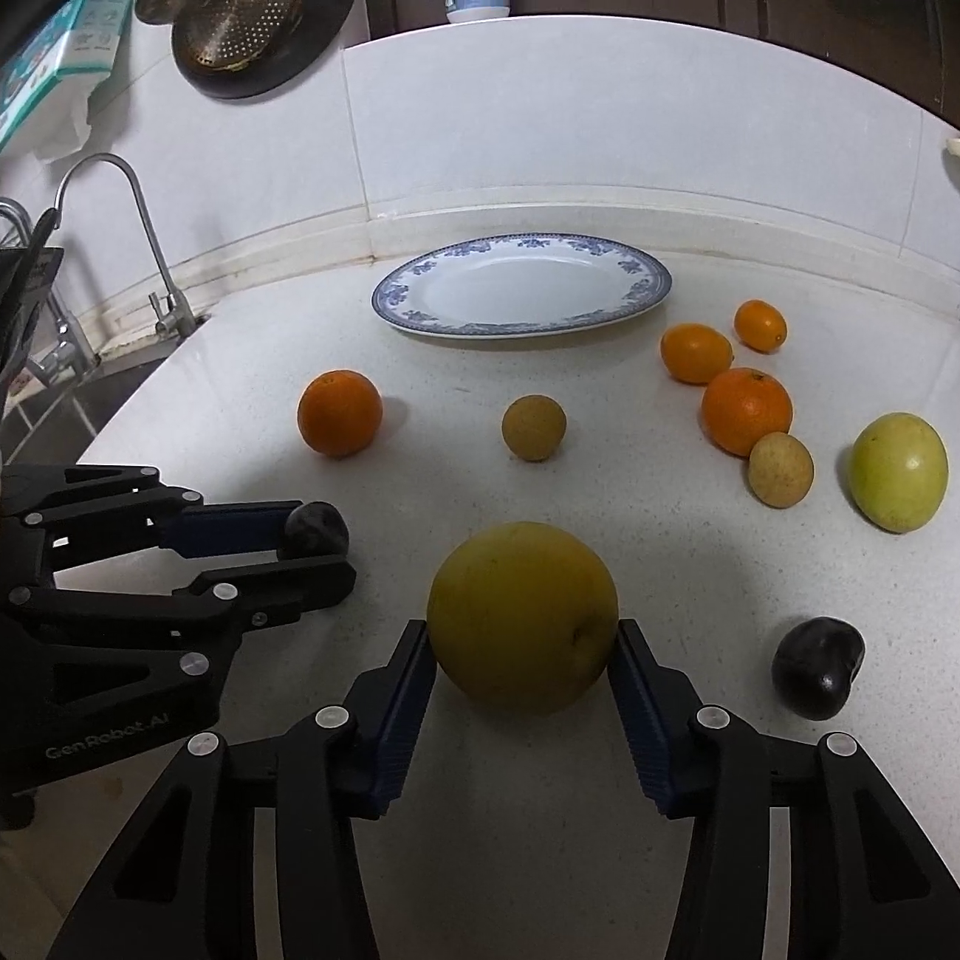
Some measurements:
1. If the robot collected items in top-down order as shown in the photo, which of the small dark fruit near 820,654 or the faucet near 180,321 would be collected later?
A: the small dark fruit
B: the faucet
A: the small dark fruit
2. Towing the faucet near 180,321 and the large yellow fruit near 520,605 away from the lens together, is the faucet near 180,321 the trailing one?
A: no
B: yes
A: no
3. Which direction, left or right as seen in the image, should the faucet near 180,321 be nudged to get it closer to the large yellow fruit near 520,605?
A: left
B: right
B: right
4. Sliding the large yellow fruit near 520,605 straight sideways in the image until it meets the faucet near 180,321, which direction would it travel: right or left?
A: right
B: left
B: left
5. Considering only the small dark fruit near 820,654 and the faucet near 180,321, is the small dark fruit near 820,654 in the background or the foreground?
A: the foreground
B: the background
A: the foreground
